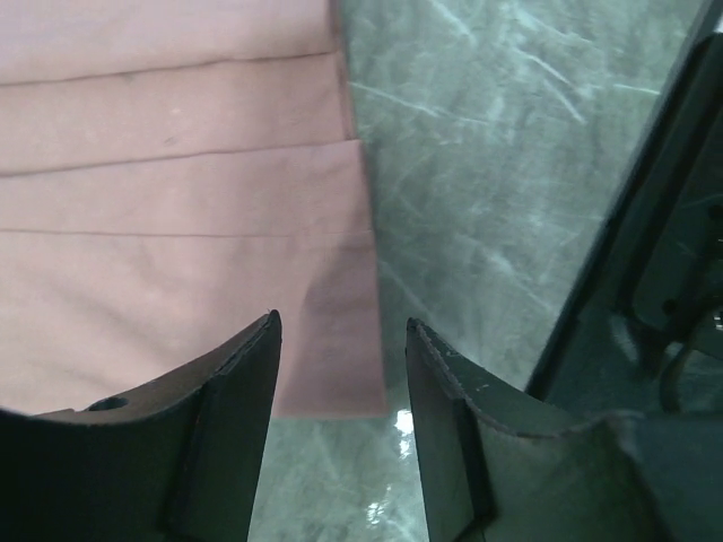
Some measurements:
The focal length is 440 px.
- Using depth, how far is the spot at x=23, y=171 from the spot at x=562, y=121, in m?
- roughly 0.225 meters
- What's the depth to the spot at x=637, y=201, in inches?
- roughly 7.0 inches
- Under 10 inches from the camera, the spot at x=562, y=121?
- yes
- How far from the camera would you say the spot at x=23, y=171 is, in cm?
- roughly 18.4 centimeters
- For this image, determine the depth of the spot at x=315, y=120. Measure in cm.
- roughly 18.1 centimeters
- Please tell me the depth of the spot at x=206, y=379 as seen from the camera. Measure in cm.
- roughly 8.9 centimeters
